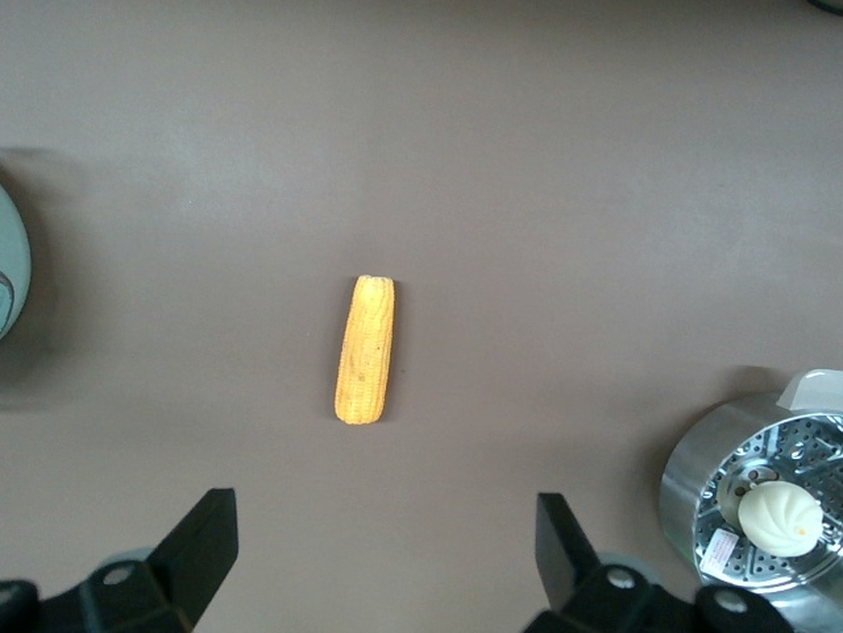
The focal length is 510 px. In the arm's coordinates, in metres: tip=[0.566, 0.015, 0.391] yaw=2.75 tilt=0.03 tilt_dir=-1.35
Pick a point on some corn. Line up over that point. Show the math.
Corn: pixel (366, 343)
Going straight down, the gripper lands at: (418, 341)
Error right in the image ≈ -0.050 m
Error up in the image ≈ 0.004 m
Image right, in the arm's axes = (cos(yaw), sin(yaw)) = (cos(2.75), sin(2.75)) = (-0.924, 0.382)
Image up, in the arm's axes = (-sin(yaw), cos(yaw)) = (-0.382, -0.924)
Move = error right × image right + error up × image up = -0.050 × (-0.924, 0.382) + 0.004 × (-0.382, -0.924) = (0.045, -0.023) m
New position = tip + move = (0.566, 0.015) + (0.045, -0.023) = (0.611, -0.008) m
Length of the move = √(0.045² + (-0.023)²) = 0.051 m
Already lined up (within 0.02 m)? 0.051 ≥ 0.02, so no
